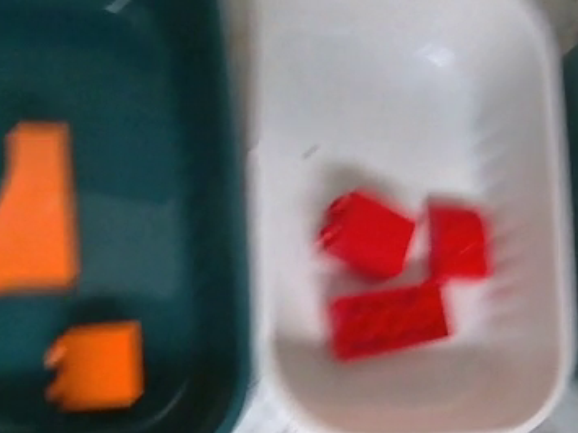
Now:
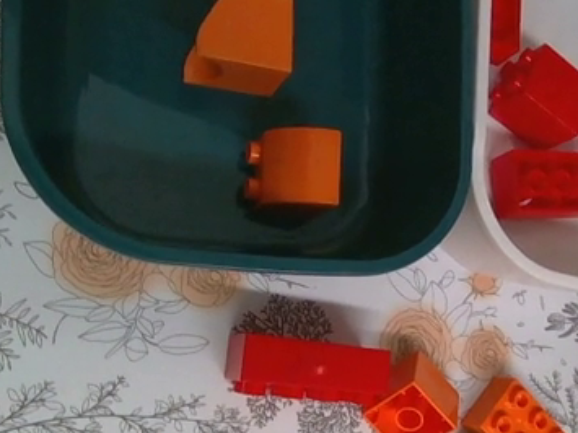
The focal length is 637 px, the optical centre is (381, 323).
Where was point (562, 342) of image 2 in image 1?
out of view
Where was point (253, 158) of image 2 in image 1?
[49, 364]
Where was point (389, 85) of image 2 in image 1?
[196, 256]
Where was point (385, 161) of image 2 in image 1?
[199, 334]
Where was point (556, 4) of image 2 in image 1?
[383, 128]
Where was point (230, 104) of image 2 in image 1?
[28, 306]
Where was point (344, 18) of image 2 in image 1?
[146, 193]
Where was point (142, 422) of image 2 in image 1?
out of view
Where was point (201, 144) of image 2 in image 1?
out of view
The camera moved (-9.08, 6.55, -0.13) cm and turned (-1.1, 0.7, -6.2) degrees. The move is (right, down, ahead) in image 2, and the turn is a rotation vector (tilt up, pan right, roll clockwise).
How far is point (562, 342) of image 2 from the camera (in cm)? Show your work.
Match in image 1: out of view, so can't triangulate
Depth by eye ≈ 35.5 cm
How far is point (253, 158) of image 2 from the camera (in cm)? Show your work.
Match in image 1: (49, 364)
Lens distortion: small
Without the rotation = (49, 364) rotated by (1.1, -0.7, 6.2) degrees = (37, 315)
Disparity in x = 37 - 253 = -216 px
Pixels from centre = 37 - 381 = -344 px
Depth = (focal length × move right - pixels from centre × move ahead) / disparity = (637 × (-9.08) - (-344) × (-0.13)) / (-216) = (-5783.96 - 44.72) / (-216) = -5828.68 / (-216) = 27.0 cm
